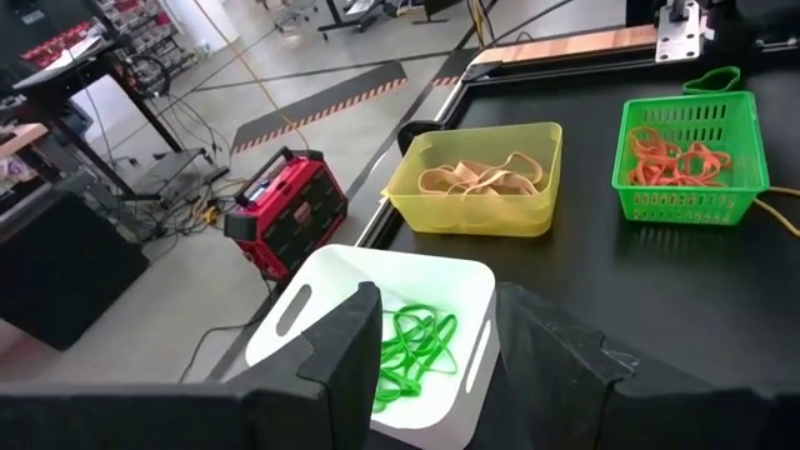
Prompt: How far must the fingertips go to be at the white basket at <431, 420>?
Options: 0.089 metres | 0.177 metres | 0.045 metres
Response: 0.177 metres

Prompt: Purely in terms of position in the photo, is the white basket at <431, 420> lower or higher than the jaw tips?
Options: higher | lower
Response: lower

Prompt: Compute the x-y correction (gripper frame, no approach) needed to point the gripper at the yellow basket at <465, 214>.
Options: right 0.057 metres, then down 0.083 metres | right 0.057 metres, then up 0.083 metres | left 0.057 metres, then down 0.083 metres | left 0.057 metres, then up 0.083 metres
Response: right 0.057 metres, then down 0.083 metres

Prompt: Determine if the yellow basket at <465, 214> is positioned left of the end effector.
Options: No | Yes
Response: No

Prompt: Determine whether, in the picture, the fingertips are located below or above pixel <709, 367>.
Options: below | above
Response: above

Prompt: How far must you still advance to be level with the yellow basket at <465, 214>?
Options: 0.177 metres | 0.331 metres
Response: 0.331 metres

